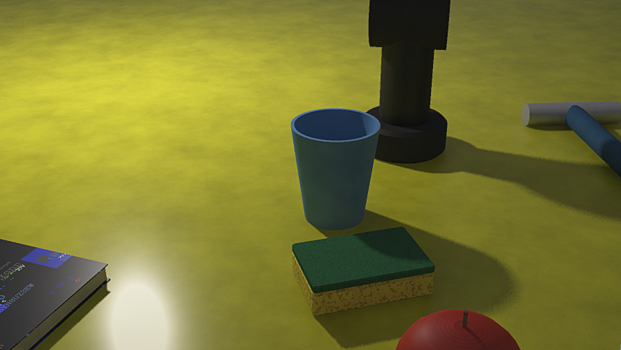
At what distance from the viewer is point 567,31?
1203 mm

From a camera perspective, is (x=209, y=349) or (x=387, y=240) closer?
(x=209, y=349)

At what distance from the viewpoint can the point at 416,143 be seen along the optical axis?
71.6 cm

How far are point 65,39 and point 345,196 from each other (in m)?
0.772

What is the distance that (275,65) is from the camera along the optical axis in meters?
1.036

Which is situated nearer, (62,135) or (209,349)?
(209,349)

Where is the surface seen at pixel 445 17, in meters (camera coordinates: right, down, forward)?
(0.129, -0.150, 0.664)

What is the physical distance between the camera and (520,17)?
1294 millimetres

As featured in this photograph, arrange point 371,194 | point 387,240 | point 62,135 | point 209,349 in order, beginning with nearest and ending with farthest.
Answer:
point 209,349 → point 387,240 → point 371,194 → point 62,135

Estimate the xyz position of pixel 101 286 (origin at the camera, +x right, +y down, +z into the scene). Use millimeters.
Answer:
(-160, 85, 533)

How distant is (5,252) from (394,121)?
15.45 inches

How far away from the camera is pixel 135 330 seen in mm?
488

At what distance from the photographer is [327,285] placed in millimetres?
491

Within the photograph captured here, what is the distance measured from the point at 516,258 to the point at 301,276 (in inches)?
7.14

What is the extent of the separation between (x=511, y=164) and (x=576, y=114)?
0.417 ft

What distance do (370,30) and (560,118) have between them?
27.3 centimetres

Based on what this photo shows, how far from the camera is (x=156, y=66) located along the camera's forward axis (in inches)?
40.75

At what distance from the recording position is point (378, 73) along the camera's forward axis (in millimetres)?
1001

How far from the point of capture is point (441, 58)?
1.064 metres

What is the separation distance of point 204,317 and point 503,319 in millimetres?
214

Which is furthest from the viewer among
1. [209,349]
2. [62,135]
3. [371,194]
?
[62,135]

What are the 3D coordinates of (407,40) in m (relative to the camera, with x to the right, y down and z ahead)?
(0.096, -0.132, 0.687)

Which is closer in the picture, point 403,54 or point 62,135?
point 403,54
